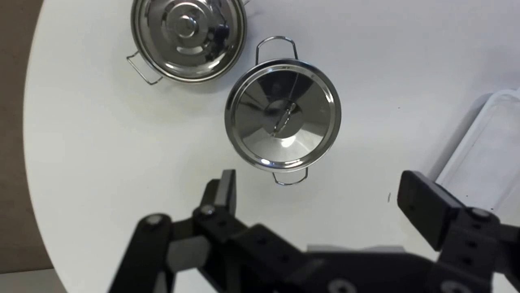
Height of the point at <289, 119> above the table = 7.3 cm.
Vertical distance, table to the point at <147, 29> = 3.8 cm.
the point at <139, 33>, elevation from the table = 3.6 cm.
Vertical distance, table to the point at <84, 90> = 0.0 cm.
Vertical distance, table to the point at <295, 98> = 7.4 cm.
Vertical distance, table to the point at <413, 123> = 0.0 cm.
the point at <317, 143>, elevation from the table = 7.6 cm.
